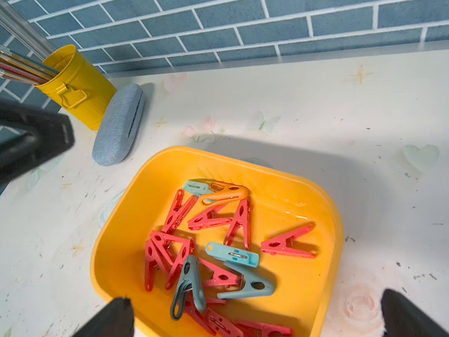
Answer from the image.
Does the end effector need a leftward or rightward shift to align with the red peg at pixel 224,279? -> Pretty sure it's left.
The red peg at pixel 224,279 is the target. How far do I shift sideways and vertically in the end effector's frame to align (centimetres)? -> The in-plane displacement from the gripper axis to the red peg at pixel 224,279 amounts to 2.9 centimetres to the left and 14.8 centimetres down.
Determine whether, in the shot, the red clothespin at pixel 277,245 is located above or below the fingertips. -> In the shot, the red clothespin at pixel 277,245 is above the fingertips.
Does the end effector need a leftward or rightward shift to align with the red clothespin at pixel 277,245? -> Pretty sure it's right.
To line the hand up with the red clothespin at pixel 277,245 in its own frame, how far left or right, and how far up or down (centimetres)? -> Move the gripper 2.9 centimetres to the right and 11.2 centimetres down.
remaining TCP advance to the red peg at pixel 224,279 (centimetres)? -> Estimated 13.4 centimetres.
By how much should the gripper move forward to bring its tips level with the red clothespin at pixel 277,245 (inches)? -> I'd say 5.7 inches.
